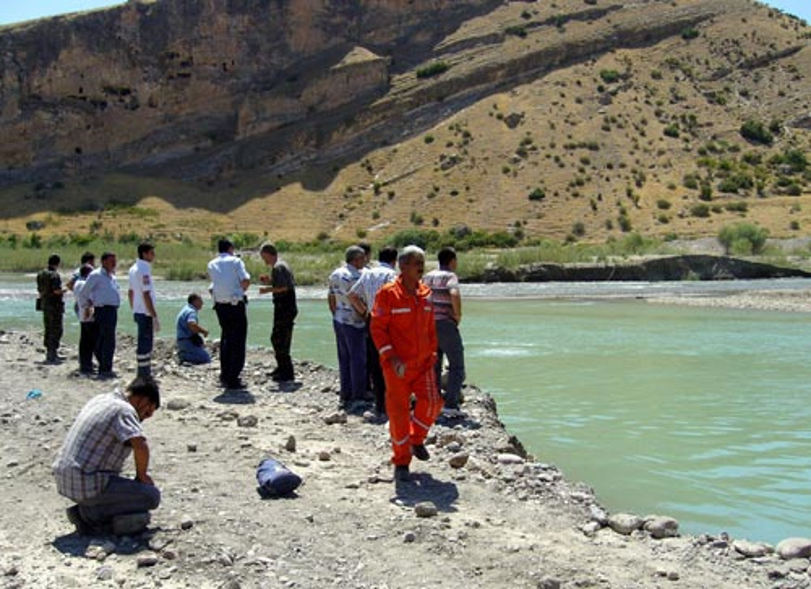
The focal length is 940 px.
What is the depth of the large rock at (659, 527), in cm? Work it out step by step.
Endpoints: (643, 527), (678, 527)
Real size ≈ 21.9 cm
Size in pixels = 678 - 643 = 35 px
Depth = focal length × real size / size in pixels = 940 × 21.9 / 35 = 588.2 cm
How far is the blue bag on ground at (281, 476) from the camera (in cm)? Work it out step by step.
Endpoints: (255, 479), (302, 479)
Real size ≈ 31.0 cm
Size in pixels = 302 - 255 = 47 px
Depth = focal length × real size / size in pixels = 940 × 31.0 / 47 = 620.0 cm
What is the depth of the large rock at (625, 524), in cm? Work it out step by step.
Endpoints: (607, 521), (642, 526)
Real size ≈ 21.7 cm
Size in pixels = √((642 - 607)² + (526 - 521)²) = 35 px
Depth = focal length × real size / size in pixels = 940 × 21.7 / 35 = 582.8 cm
